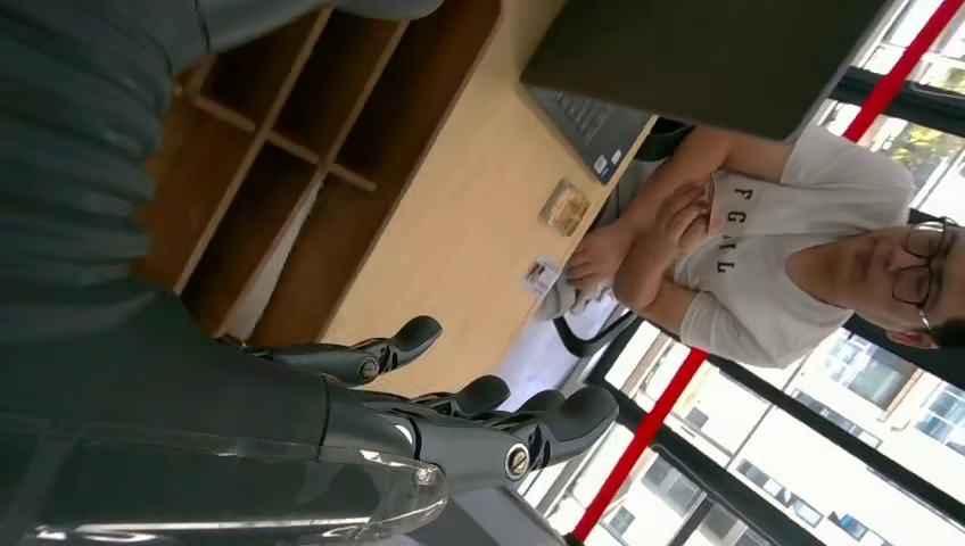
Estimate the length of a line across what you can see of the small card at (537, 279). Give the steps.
Physical size ≈ 5.3 cm
Endpoints: (529, 291), (552, 260)
Size in the image = √((552 − 529)² + (291 − 260)²) = 39 px
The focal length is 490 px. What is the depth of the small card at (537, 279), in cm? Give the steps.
Distance from the camera = focal length × physical size / size in the image = 490 × 5.3 / 39 = 66.6 cm
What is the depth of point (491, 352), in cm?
68.4
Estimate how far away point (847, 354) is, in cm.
313.9
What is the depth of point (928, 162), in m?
2.96
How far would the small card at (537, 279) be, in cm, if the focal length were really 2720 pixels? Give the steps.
Distance from the camera = focal length × physical size / size in the image = 2720 × 5.3 / 39 = 369.6 cm
